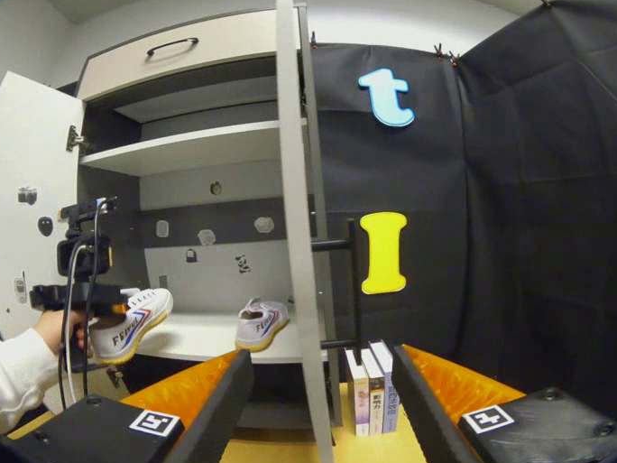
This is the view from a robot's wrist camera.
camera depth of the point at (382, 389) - 53.9 cm
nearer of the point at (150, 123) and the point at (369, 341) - the point at (150, 123)
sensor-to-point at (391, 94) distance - 95.9 cm
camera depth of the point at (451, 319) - 104.7 cm
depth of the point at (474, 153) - 96.0 cm
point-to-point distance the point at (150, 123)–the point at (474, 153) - 115.3 cm
